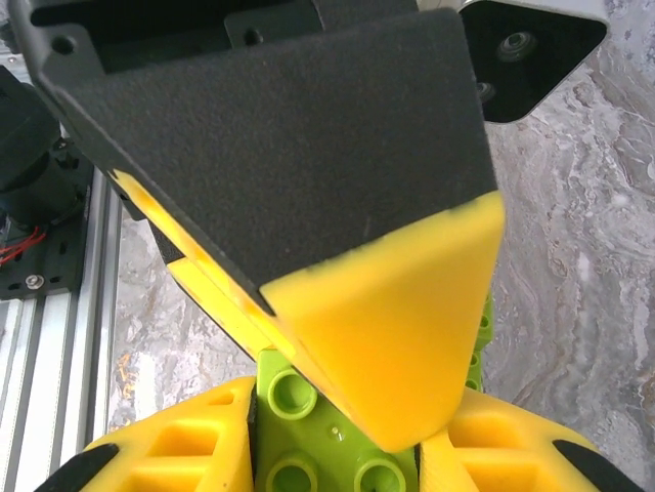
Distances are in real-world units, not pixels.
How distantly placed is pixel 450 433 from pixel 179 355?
314mm

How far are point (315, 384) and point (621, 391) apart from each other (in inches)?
14.92

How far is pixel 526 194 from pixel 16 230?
0.529 meters

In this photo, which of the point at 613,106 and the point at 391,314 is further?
the point at 613,106

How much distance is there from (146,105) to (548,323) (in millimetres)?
396

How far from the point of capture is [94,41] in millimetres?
63

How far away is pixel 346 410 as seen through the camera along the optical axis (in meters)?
0.061

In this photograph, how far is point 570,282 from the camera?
386 millimetres

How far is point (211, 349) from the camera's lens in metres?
0.344

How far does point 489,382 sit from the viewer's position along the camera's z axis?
334 millimetres

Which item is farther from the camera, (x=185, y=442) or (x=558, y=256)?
(x=558, y=256)

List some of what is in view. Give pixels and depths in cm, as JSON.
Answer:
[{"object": "green toy block", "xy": [328, 442], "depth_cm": 7.5}]

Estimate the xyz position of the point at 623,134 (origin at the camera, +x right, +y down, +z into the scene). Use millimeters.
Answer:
(372, -141, 498)

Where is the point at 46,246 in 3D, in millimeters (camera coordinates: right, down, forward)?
(-271, 0, 380)

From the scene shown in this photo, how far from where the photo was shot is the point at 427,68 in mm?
57

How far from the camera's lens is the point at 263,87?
51 millimetres

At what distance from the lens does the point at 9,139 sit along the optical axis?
0.993ft

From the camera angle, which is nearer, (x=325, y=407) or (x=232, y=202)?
(x=232, y=202)
